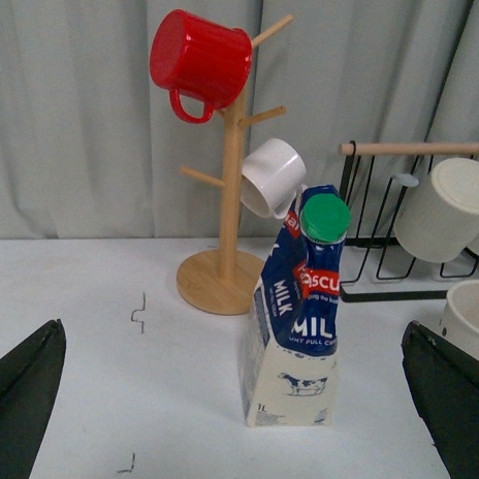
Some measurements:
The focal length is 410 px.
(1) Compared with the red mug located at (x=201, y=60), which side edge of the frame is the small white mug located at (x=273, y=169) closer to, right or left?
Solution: right
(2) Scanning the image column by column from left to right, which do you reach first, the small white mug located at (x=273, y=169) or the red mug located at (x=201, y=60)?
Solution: the red mug
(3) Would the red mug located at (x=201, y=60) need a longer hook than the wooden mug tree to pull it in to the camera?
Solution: no
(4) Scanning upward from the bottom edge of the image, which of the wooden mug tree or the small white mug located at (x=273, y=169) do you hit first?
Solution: the wooden mug tree
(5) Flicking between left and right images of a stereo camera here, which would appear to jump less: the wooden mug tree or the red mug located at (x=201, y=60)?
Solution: the wooden mug tree
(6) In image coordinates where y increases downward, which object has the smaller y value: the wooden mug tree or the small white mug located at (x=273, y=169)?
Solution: the small white mug
